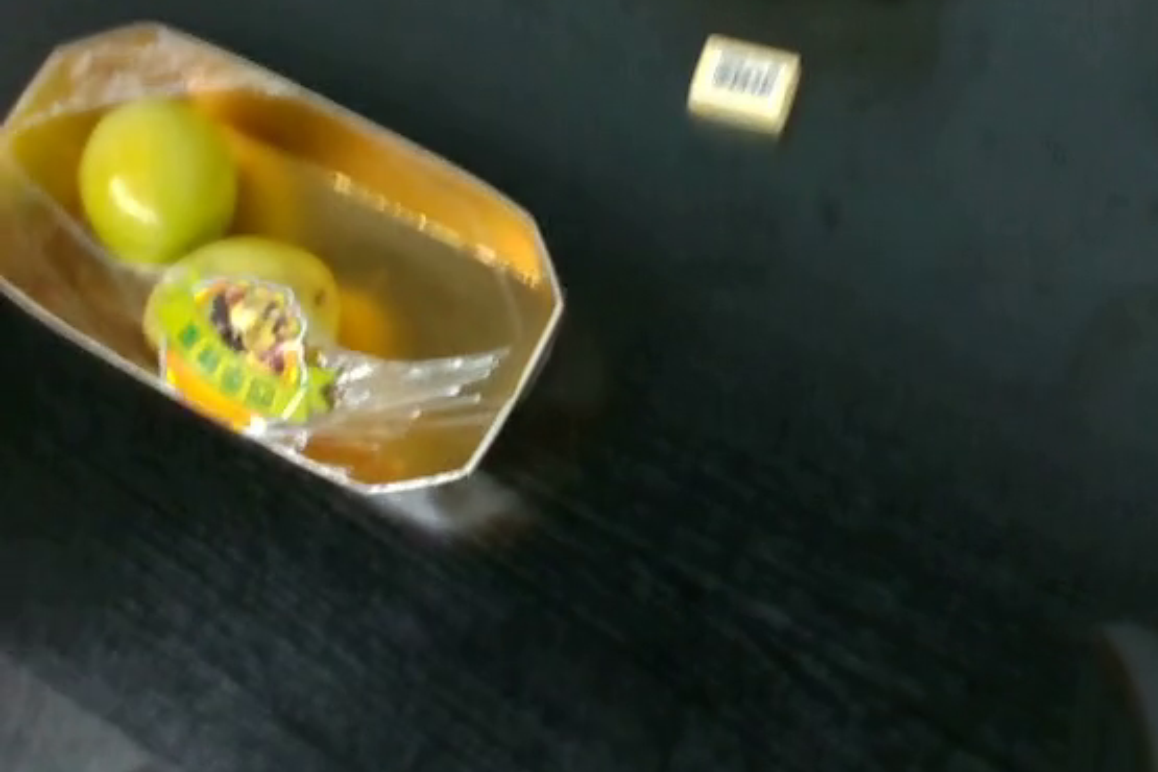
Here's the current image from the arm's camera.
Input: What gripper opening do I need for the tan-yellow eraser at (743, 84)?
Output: 3 centimeters
